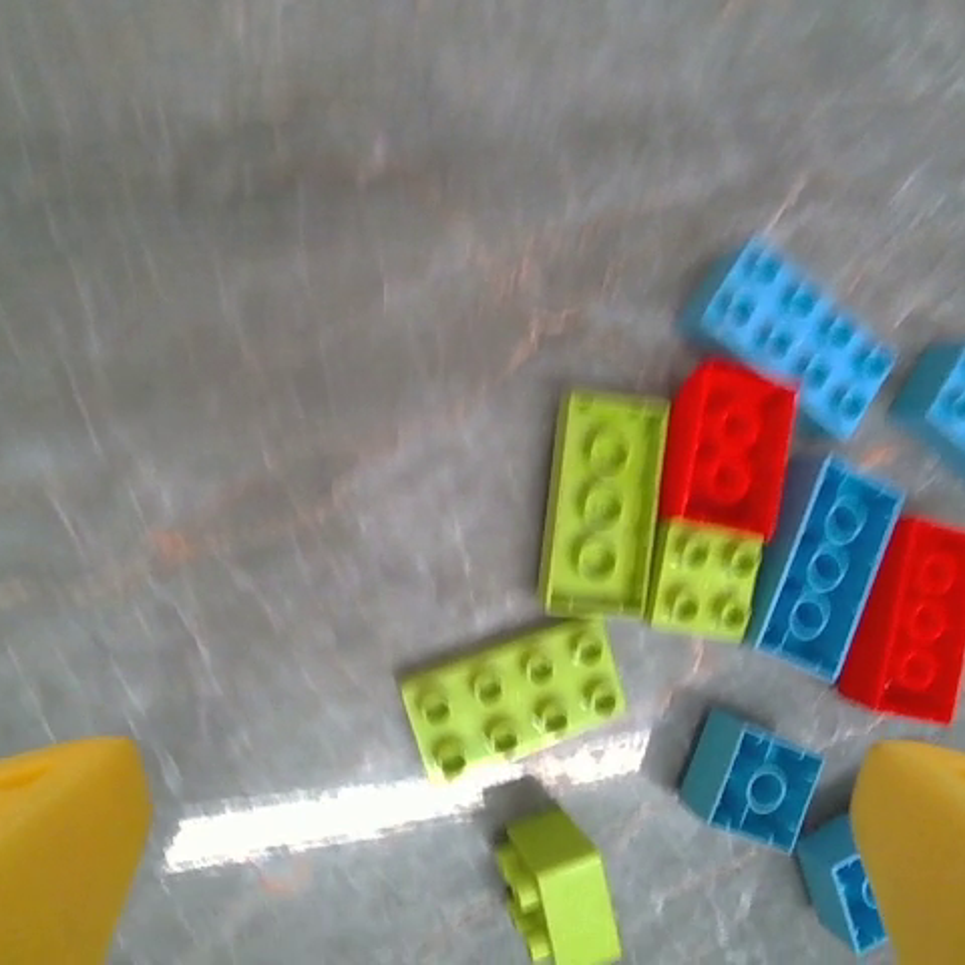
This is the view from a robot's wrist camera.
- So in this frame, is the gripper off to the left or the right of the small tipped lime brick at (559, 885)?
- left
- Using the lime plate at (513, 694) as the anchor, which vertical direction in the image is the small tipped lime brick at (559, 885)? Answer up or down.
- down
